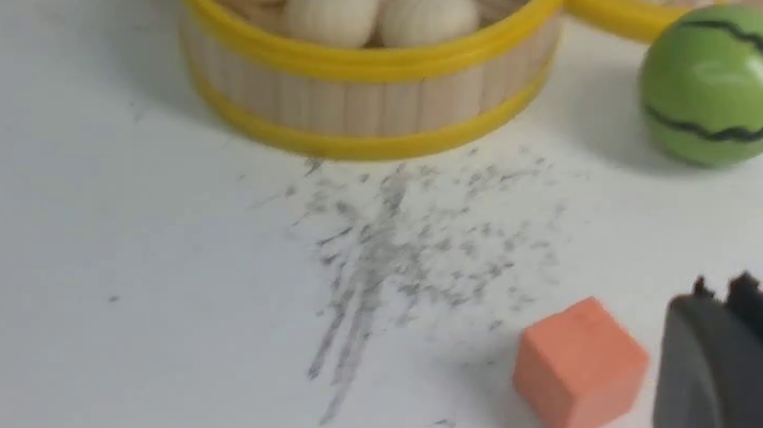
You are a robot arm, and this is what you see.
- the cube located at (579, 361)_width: 4.8 cm
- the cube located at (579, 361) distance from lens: 36.5 cm
